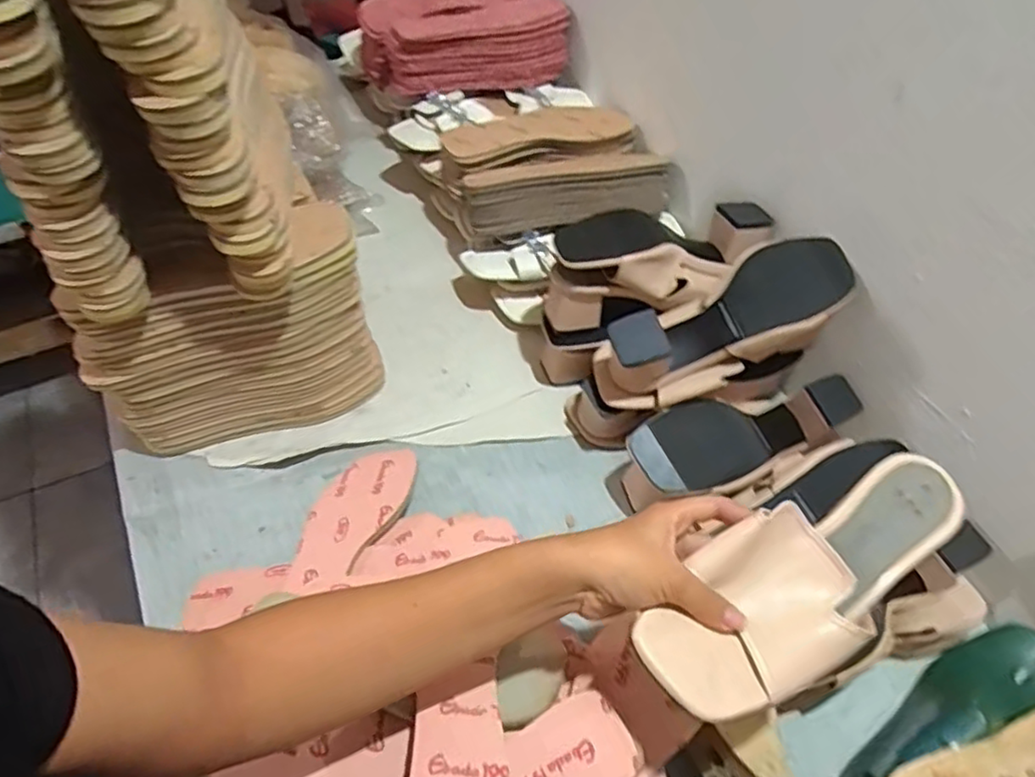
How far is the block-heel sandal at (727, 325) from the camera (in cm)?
60.5
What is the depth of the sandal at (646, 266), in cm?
67.9
